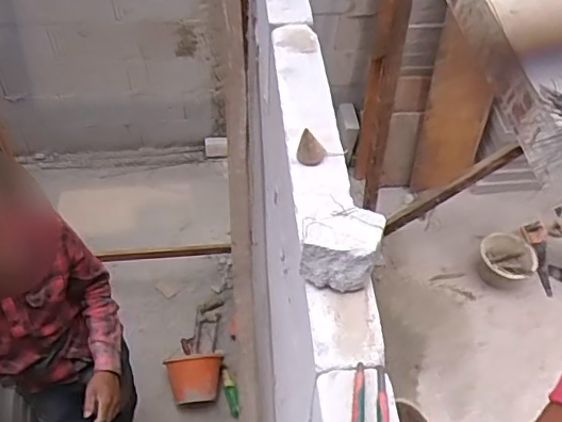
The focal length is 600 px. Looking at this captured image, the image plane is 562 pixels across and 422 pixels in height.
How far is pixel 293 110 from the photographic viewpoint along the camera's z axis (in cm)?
84.4

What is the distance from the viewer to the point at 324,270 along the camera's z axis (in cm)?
63.6

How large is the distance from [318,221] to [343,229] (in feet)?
0.094

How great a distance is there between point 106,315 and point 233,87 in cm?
67.7

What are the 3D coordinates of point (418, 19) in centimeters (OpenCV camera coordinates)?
(57.2, -79.3, 249.0)

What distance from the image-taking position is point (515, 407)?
2.417 meters

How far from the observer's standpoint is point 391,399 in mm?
577

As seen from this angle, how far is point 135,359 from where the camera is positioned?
241.5 cm

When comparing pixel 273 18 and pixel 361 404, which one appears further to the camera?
pixel 273 18

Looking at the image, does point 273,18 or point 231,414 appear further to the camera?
point 231,414

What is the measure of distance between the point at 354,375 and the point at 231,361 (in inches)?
76.36

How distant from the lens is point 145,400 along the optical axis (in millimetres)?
2394

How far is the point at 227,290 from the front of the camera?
274.4 cm

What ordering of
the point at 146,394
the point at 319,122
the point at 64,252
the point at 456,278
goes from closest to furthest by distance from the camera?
1. the point at 319,122
2. the point at 64,252
3. the point at 146,394
4. the point at 456,278

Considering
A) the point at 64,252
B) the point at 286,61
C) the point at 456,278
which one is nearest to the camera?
the point at 286,61

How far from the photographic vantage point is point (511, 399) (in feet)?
8.016

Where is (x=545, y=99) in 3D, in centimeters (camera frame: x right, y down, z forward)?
(25.0, -10.5, 56.6)

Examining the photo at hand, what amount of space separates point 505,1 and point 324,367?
18.71 inches

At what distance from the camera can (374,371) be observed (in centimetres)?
59.6

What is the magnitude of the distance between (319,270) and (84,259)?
100.3cm

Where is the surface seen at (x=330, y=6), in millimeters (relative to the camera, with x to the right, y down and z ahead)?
(223, -920, 2710)

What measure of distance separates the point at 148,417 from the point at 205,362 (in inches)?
12.44
